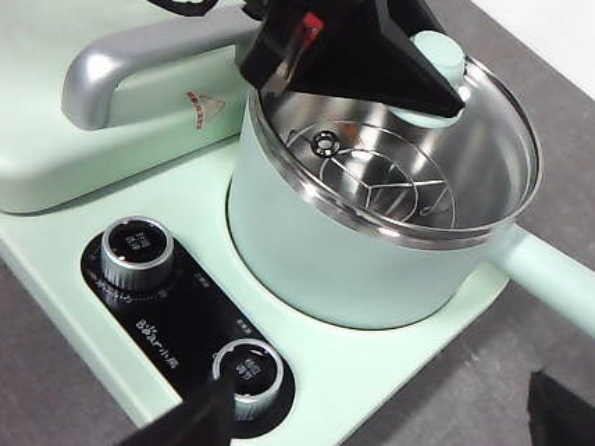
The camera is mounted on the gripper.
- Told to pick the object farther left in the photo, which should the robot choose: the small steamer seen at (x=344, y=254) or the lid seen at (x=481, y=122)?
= the small steamer
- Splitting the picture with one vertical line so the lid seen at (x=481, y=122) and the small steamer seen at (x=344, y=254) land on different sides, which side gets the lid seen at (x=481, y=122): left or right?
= right
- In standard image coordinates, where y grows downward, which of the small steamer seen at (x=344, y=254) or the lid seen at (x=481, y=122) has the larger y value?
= the small steamer
